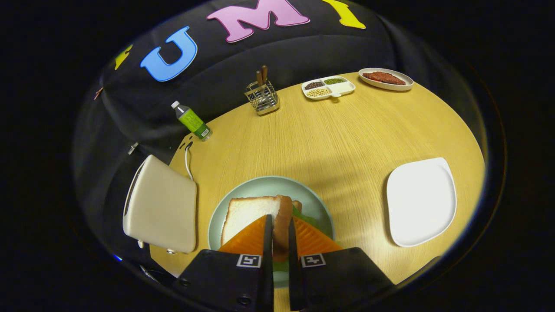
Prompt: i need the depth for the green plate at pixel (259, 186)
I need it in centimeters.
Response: 23.5 cm

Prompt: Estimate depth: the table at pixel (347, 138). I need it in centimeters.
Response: 24.6 cm

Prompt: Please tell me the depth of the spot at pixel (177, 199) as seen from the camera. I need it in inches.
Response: 9.1 in

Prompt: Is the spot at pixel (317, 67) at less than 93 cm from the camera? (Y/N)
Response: Y

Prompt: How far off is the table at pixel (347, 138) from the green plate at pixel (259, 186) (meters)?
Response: 0.190 m

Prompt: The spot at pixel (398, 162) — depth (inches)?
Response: 6.6 in

